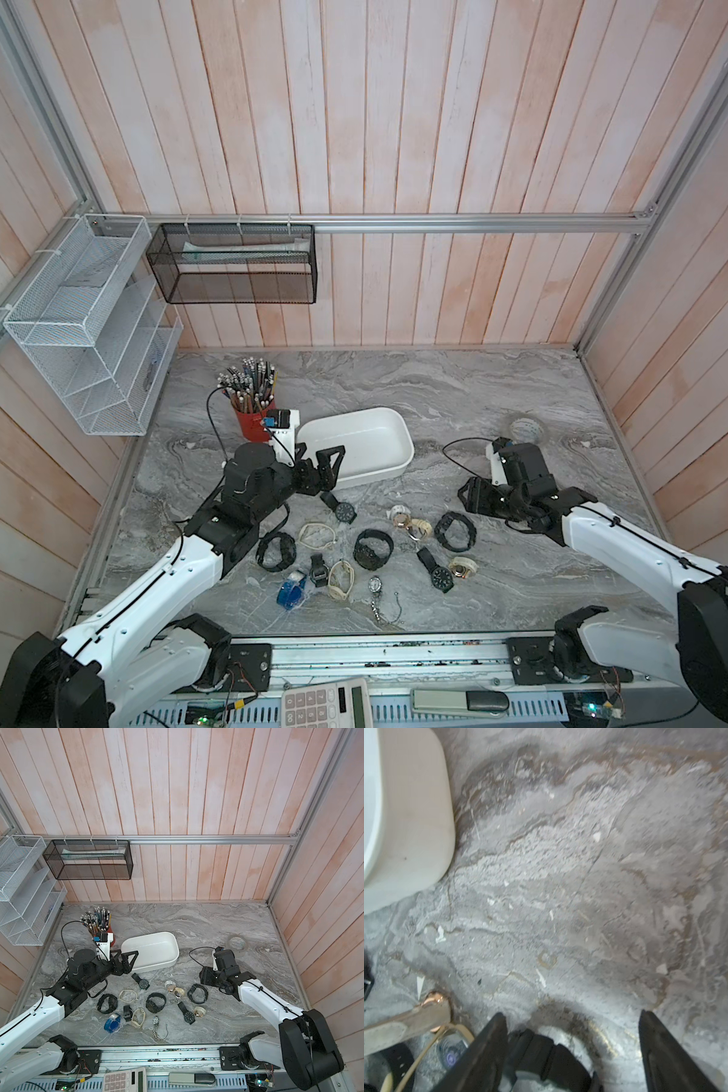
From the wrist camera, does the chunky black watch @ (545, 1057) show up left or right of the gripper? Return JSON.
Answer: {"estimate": "left"}
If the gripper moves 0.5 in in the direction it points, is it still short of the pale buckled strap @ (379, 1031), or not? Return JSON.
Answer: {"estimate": true}
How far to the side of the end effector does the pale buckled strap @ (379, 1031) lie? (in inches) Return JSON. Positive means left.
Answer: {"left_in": 5.2}
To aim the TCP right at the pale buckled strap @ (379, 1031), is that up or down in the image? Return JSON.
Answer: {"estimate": "down"}
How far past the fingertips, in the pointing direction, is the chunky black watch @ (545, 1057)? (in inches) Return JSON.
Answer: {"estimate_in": 0.7}
